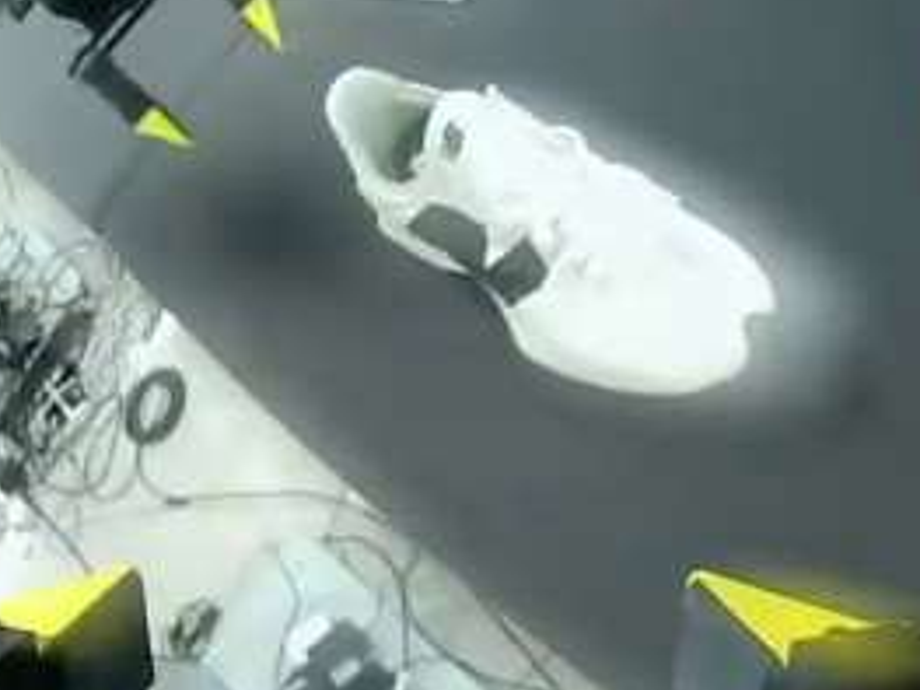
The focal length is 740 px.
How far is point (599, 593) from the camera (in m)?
0.356
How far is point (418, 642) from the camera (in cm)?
105.1
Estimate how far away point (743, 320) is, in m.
0.328
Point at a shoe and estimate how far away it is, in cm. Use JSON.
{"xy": [624, 292], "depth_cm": 35.0}
